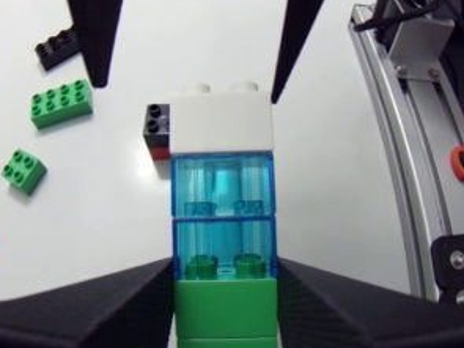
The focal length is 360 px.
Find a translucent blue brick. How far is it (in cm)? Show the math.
Location: (224, 181)
Opposite edges: (172, 185), (272, 185)
Size in pixels = 272 − 172 = 100 px
Physical size ≈ 3.1 cm
Distance from the camera = focal length × physical size / size in pixels = 360 × 3.1 / 100 = 11.2 cm
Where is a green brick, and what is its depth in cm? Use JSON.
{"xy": [227, 309], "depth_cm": 10.0}
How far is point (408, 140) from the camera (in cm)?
26.4
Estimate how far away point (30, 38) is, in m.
0.41
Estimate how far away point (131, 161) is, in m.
0.31
